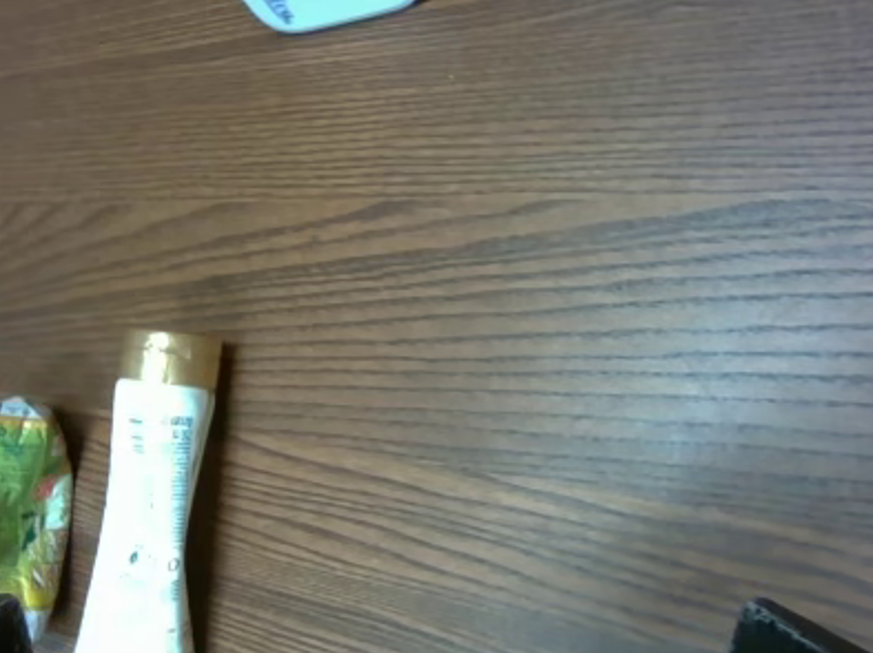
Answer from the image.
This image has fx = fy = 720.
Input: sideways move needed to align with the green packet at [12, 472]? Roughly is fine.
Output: left 0.19 m
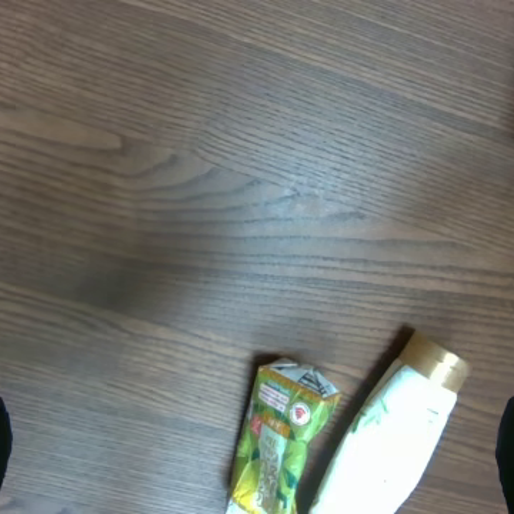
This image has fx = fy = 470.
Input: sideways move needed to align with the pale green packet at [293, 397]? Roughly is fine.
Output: right 0.03 m
